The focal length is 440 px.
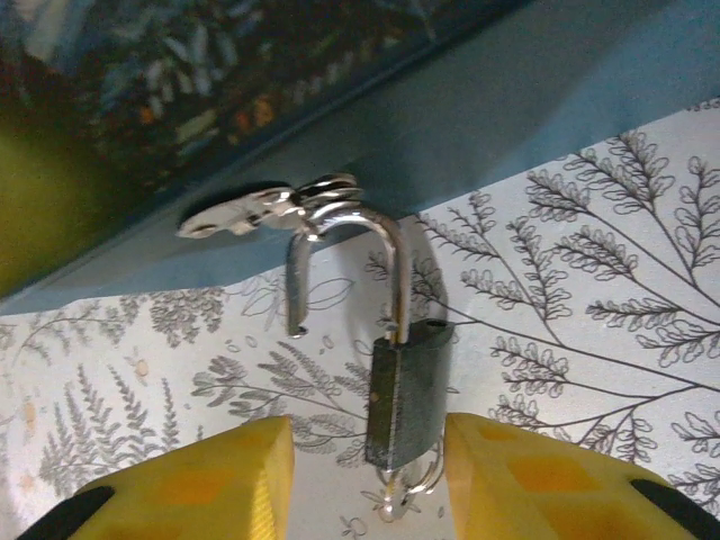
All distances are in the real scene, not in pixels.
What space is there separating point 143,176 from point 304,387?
98 mm

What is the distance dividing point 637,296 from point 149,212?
0.10 m

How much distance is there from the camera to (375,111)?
5.3 centimetres

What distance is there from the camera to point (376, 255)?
0.13m

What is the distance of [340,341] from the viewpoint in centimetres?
14.0

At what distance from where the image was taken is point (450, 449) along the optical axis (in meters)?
0.09

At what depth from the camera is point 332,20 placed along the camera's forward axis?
1.87 inches

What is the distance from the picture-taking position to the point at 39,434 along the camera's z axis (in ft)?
0.84

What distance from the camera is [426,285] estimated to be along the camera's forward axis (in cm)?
12.4

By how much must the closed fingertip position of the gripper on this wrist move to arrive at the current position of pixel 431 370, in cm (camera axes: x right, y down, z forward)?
(1.5, -1.2, 0.9)

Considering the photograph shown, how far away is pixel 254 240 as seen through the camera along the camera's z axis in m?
0.10

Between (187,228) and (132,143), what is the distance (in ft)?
0.05

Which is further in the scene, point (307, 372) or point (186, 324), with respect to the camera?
point (186, 324)

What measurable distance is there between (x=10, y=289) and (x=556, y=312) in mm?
123

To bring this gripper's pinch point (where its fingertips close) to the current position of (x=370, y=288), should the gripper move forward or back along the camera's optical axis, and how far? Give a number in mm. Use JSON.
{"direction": "forward", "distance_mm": 40}

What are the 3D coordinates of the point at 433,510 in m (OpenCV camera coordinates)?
(0.020, 0.069, 0.125)

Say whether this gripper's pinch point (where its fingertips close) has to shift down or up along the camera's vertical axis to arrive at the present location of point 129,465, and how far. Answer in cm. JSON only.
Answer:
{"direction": "down", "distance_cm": 5.7}

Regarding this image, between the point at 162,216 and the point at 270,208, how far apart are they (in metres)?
0.02

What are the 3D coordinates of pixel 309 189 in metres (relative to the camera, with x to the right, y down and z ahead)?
(-0.010, -0.014, 0.080)

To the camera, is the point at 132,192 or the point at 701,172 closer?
the point at 132,192

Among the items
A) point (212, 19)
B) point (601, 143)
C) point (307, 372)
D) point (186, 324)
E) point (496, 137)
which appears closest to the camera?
point (212, 19)

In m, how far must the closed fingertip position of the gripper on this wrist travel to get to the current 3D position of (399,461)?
0.01

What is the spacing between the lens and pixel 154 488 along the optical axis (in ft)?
0.21

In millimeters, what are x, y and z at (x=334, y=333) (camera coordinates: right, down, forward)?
(-9, 20, 141)

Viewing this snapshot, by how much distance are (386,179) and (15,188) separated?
77mm

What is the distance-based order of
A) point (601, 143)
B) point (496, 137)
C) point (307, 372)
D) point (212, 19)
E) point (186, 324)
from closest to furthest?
1. point (212, 19)
2. point (496, 137)
3. point (601, 143)
4. point (307, 372)
5. point (186, 324)

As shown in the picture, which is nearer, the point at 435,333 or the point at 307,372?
the point at 435,333
